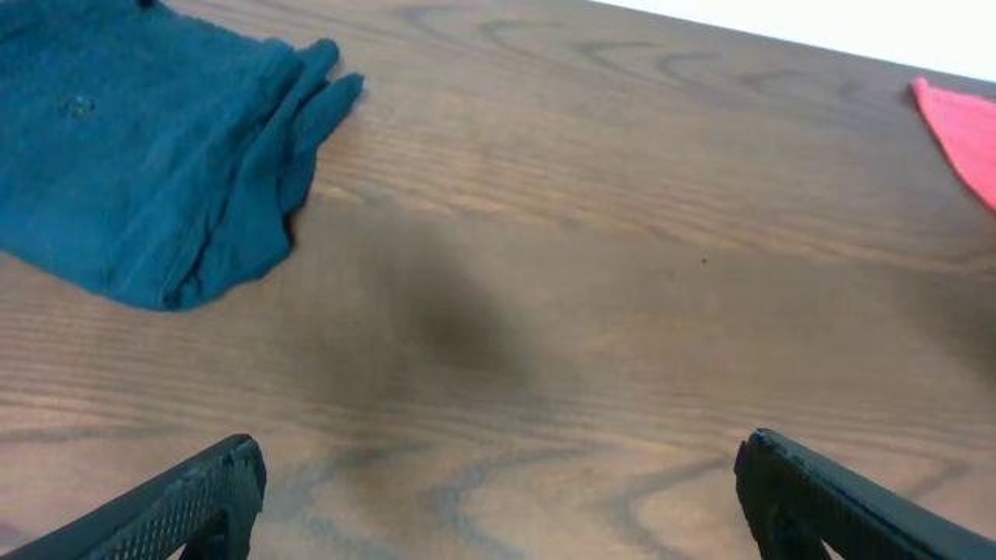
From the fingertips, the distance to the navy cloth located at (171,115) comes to 39 cm.
